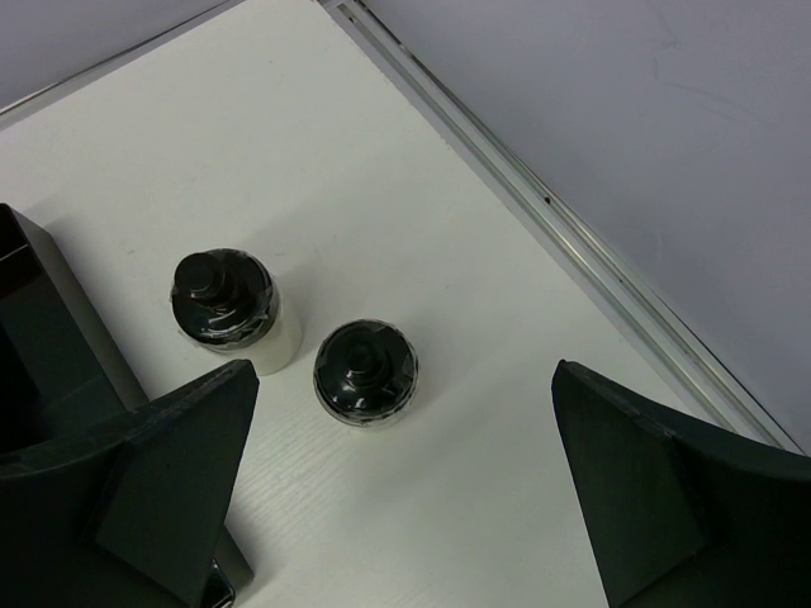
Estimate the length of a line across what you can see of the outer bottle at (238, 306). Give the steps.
Physical span ~ 5.7 cm
Opposite edges: (215, 352), (260, 264)
Span in pixels = sqrt((260 - 215)**2 + (352 - 264)**2) = 99 px
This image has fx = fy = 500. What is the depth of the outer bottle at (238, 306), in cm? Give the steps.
Distance = focal length * physical span / span in pixels = 500 * 5.7 / 99 = 28.8 cm
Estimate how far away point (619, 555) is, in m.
0.10
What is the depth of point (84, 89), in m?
0.45
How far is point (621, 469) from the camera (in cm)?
9.9
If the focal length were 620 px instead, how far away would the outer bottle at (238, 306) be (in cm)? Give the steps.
Distance = focal length * physical span / span in pixels = 620 * 5.7 / 99 = 35.7 cm
